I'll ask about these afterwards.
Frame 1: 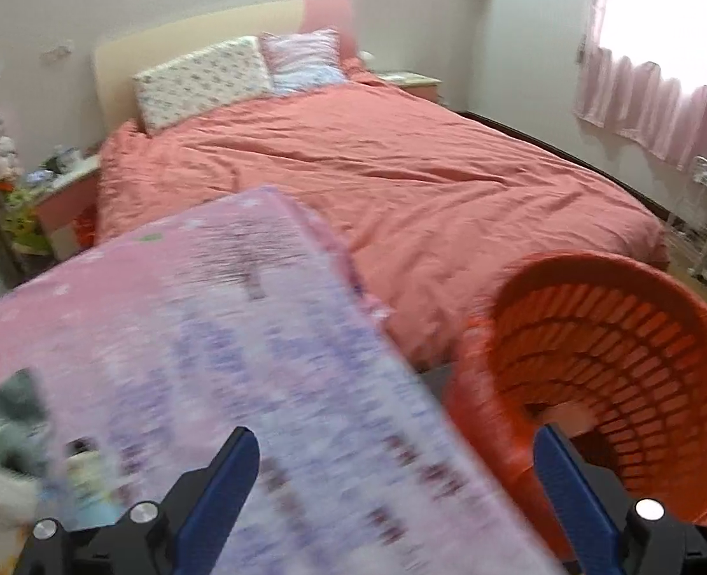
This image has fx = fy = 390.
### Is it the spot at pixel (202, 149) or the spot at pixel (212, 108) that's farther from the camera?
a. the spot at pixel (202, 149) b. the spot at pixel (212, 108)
b

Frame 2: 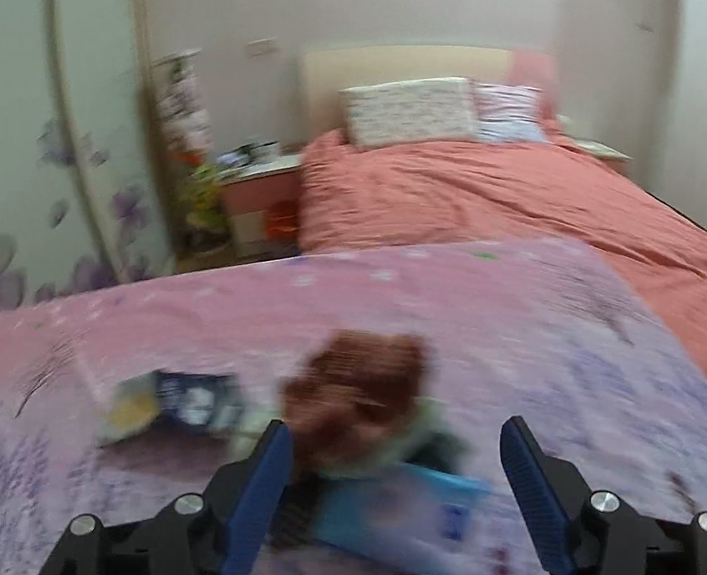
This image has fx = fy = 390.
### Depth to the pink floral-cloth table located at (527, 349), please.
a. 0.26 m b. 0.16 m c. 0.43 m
a

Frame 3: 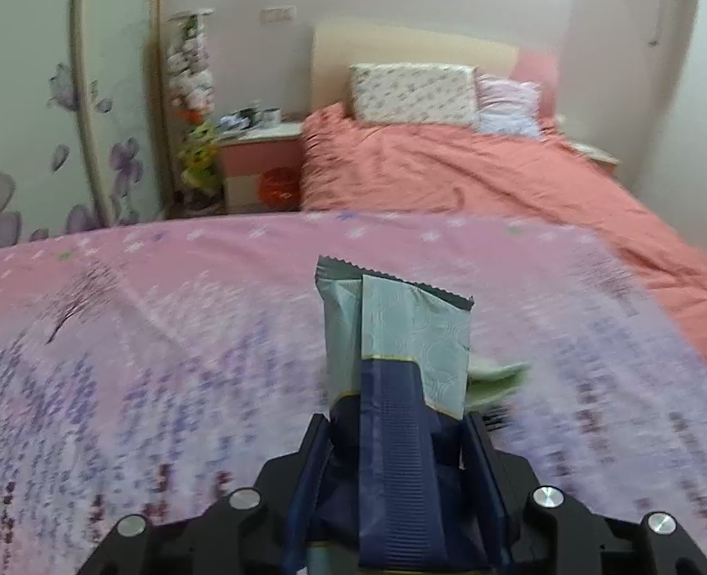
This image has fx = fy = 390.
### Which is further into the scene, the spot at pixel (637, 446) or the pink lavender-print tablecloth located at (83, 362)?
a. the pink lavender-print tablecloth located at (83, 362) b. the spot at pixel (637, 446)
a

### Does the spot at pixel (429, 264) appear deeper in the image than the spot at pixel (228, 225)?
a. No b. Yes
a

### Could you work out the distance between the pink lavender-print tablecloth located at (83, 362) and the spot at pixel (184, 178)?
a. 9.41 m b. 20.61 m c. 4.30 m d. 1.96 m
d

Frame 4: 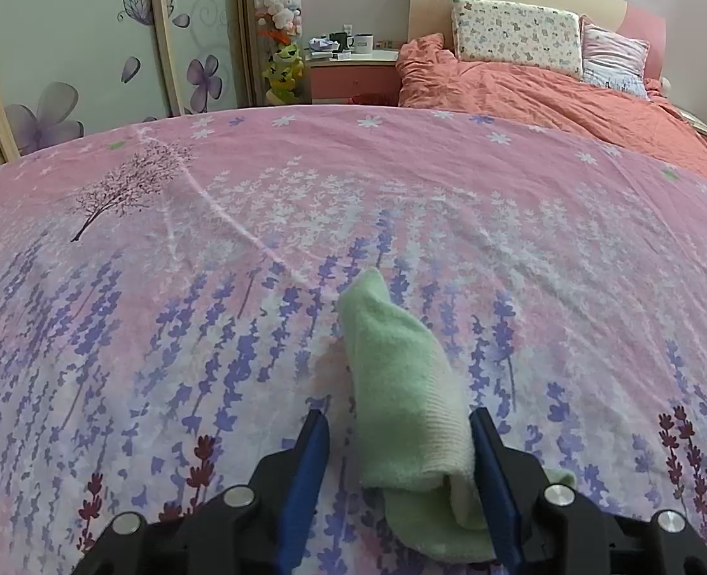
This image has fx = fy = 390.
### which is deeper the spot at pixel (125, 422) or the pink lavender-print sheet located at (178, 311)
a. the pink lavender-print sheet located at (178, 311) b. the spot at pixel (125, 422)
a

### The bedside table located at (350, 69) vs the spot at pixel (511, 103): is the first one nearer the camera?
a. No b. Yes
a

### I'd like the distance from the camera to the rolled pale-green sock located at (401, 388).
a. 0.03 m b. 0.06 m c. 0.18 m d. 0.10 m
d

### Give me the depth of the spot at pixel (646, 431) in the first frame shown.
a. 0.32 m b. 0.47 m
a

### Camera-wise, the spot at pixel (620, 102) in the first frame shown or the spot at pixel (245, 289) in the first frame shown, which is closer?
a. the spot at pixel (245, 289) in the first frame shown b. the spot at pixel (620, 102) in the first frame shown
a

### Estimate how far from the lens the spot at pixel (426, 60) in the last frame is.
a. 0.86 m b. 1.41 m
b

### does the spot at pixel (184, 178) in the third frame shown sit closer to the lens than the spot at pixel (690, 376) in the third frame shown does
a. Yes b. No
b

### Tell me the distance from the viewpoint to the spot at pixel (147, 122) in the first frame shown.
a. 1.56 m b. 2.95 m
a

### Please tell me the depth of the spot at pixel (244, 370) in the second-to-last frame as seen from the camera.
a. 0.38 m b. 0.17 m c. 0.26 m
c

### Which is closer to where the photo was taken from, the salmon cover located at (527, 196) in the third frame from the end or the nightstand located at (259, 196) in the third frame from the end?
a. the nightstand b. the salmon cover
b

